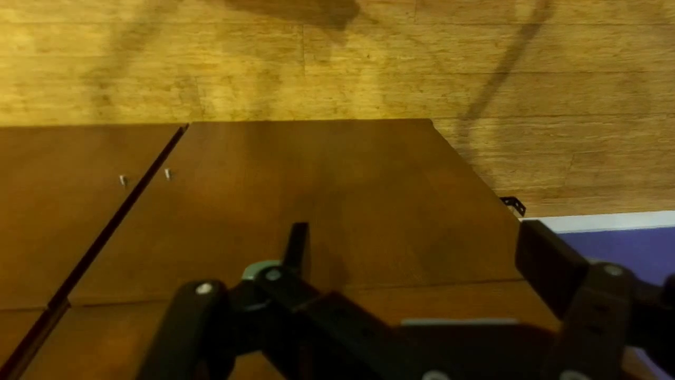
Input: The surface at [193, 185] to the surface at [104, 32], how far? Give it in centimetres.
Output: About 59.4cm
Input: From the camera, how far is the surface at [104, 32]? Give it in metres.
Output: About 1.057m
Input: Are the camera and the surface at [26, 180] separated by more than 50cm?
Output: Yes
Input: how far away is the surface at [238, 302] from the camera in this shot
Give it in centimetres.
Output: About 11.2cm
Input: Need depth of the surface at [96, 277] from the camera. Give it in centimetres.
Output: About 54.9cm
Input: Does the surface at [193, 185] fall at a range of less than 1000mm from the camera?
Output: Yes
